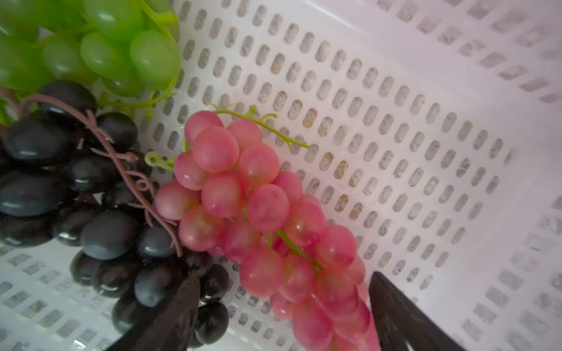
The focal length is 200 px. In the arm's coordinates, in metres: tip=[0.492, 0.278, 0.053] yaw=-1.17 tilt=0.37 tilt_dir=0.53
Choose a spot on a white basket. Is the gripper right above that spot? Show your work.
White basket: pixel (418, 90)
Going straight down, the gripper lands at: (282, 284)
Offset right in the image ≈ 0.071 m
Offset up in the image ≈ 0.090 m
Image right, in the arm's axes = (cos(yaw), sin(yaw)) = (cos(-1.17), sin(-1.17)) = (0.390, -0.921)
Image up, in the arm's axes = (-sin(yaw), cos(yaw)) = (0.921, 0.390)
Move = offset right × image right + offset up × image up = 0.071 × (0.390, -0.921) + 0.090 × (0.921, 0.390) = (0.111, -0.030) m
Goal = tip + move = (0.492, 0.278) + (0.111, -0.030) = (0.603, 0.248) m
Distance to move = √(0.111² + (-0.030)²) = 0.115 m
Lined up (within 0.02 m)? 0.115 ≥ 0.02, so no
